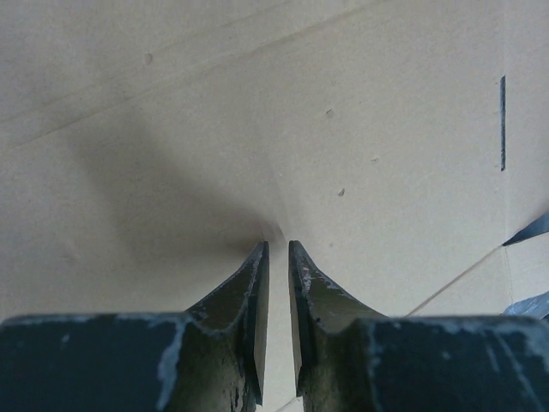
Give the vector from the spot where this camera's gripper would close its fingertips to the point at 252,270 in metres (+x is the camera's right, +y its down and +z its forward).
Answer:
(-0.006, 0.002, -0.042)

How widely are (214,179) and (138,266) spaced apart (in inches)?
1.74

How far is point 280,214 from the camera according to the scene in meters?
0.148

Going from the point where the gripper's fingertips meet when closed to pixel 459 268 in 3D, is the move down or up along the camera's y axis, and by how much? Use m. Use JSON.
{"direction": "down", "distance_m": 0.023}

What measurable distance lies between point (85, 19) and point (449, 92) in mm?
161

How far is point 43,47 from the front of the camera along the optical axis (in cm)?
9.5

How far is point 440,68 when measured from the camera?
16.1 cm

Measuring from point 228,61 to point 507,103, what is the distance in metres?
0.167

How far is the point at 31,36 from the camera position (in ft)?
0.304

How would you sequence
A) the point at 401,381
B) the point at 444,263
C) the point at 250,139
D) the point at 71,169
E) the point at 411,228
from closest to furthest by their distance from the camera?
the point at 401,381
the point at 71,169
the point at 250,139
the point at 411,228
the point at 444,263

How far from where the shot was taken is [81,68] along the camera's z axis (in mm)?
100

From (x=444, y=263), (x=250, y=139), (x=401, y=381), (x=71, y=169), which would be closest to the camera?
(x=401, y=381)

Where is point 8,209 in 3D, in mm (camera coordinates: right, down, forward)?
(-85, 1, 104)

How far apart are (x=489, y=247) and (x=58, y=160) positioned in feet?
0.836

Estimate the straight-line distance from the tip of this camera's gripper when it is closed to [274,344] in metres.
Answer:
0.058

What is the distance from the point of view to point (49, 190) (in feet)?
0.352

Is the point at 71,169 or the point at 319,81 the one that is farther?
the point at 319,81

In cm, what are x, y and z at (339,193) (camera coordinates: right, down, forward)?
(2.8, -0.6, 15.8)

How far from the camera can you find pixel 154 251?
129 millimetres

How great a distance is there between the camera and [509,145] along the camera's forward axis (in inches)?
8.06

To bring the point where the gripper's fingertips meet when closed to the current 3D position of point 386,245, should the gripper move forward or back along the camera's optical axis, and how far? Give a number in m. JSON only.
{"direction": "forward", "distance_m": 0.035}

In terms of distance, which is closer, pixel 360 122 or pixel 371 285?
pixel 360 122

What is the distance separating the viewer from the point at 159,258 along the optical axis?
5.15 inches

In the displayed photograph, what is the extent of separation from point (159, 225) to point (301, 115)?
7.1 centimetres

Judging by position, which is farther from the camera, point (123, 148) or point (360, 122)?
point (360, 122)

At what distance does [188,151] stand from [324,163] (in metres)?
0.060

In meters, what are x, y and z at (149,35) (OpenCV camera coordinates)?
(-0.041, -0.054, 0.105)
